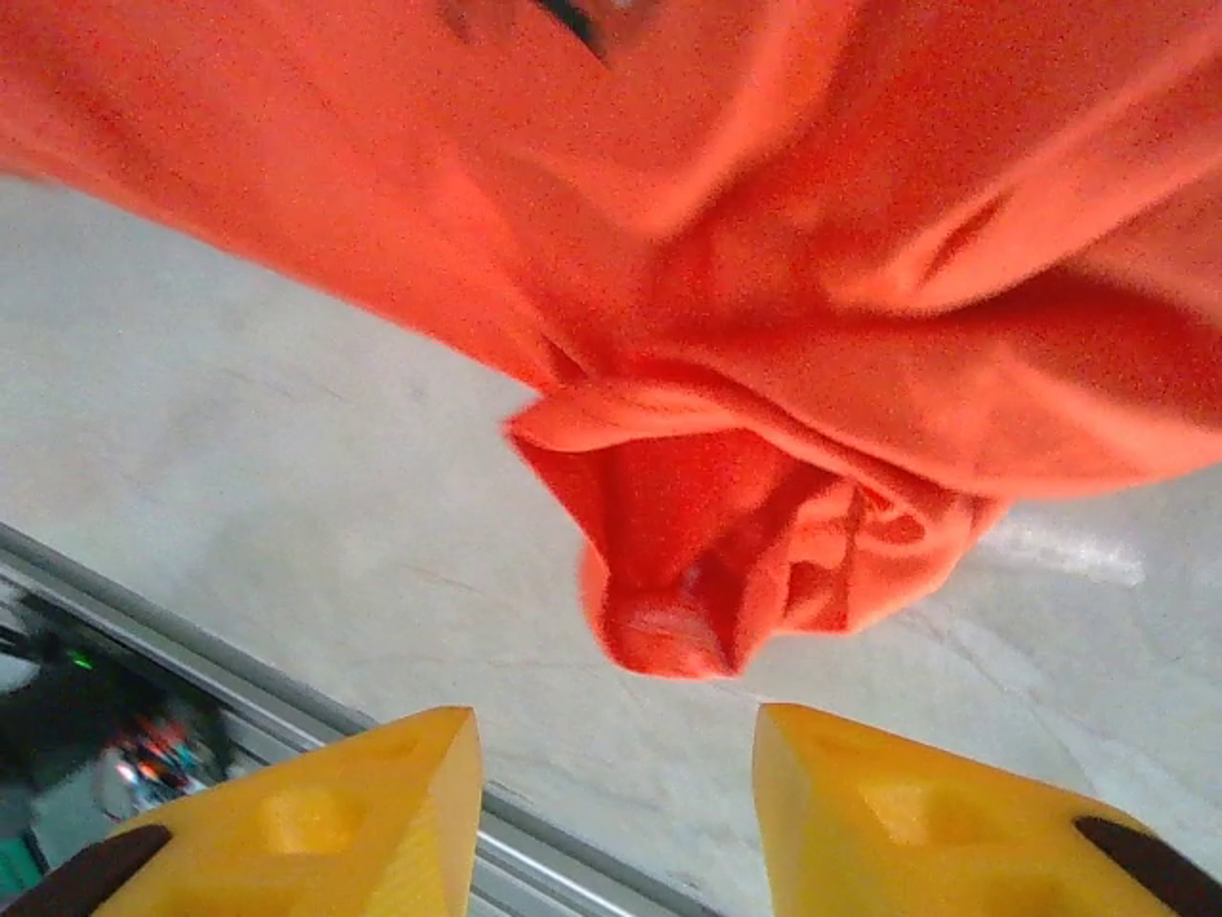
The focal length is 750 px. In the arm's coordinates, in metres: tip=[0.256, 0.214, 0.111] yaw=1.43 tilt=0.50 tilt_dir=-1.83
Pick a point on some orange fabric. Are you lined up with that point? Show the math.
Orange fabric: at (846, 277)
Spot straight below the gripper: (809, 474)
Offset right in the image ≈ 0.005 m
Offset up in the image ≈ 0.044 m
Image right, in the arm's axes = (cos(yaw), sin(yaw)) = (cos(1.43), sin(1.43)) = (0.140, 0.990)
Image up, in the arm's axes = (-sin(yaw), cos(yaw)) = (-0.990, 0.140)
Move = offset right × image right + offset up × image up = 0.005 × (0.140, 0.990) + 0.044 × (-0.990, 0.140) = (-0.043, 0.011) m
New position = tip + move = (0.256, 0.214) + (-0.043, 0.011) = (0.213, 0.225) m
Length of the move = √((-0.043)² + 0.011²) = 0.044 m
Lined up (within 0.02 m)? 0.044 ≥ 0.02, so no
